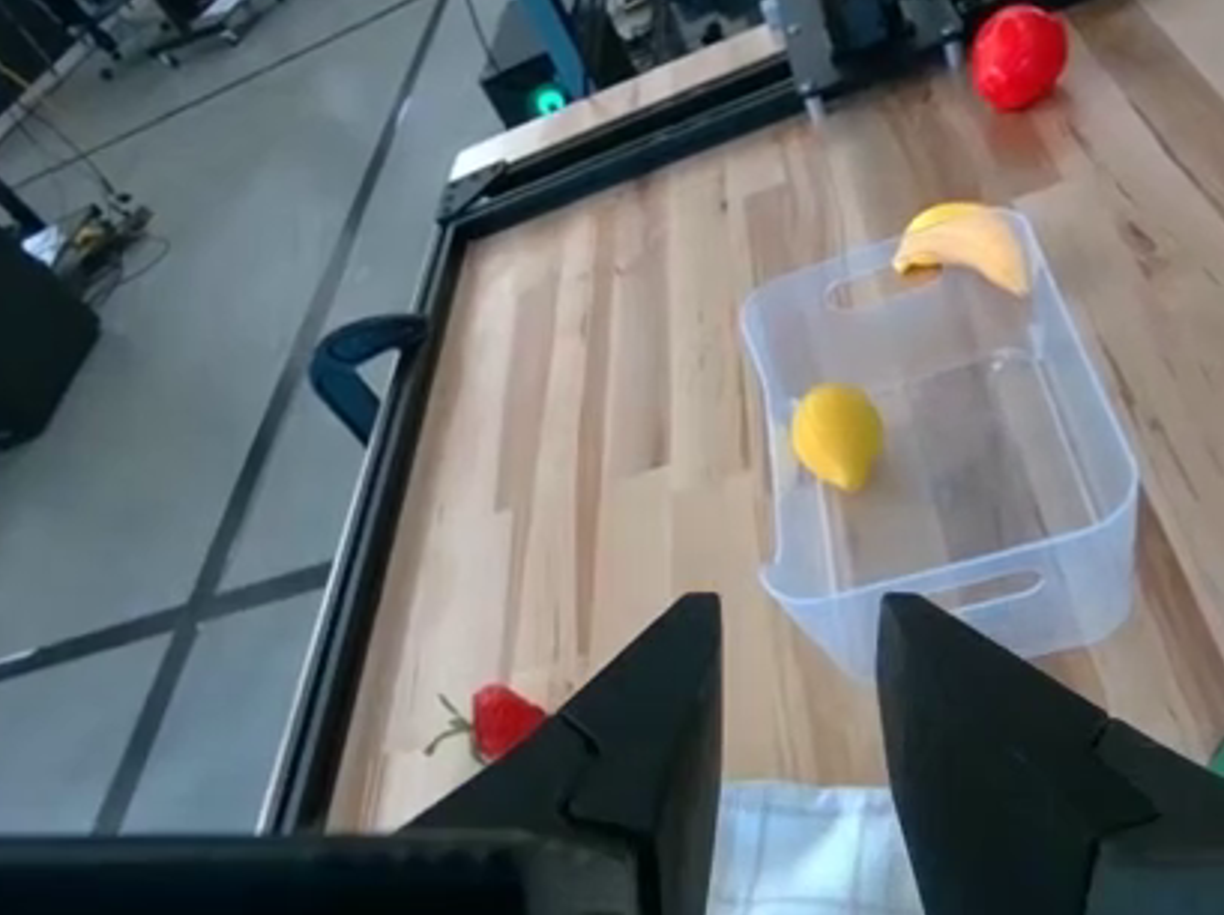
### Sweeping the gripper from the image's left edge toward its right edge, which object does it meet first, the strawberry seen at [498, 722] or the red round fruit seen at [1016, 61]?
the strawberry

### If columns are counted from the image's left edge, is the small yellow fruit seen at [836, 420]'s column number minus the strawberry seen at [498, 722]'s negative or positive?
positive

### If the photo is cropped starting at the lower edge, would the strawberry seen at [498, 722] be removed before the small yellow fruit seen at [836, 420]?
yes

